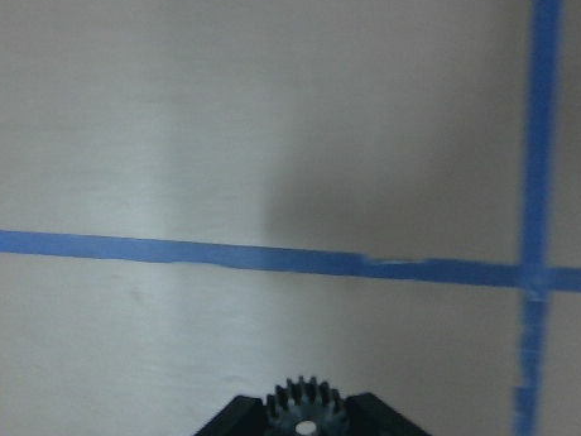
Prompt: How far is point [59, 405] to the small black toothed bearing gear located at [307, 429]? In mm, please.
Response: about 178 mm

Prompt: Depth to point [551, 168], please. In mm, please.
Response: about 224 mm

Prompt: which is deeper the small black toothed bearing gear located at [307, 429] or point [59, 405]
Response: point [59, 405]

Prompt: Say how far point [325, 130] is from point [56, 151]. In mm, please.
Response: about 112 mm

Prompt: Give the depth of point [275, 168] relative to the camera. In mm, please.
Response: about 233 mm

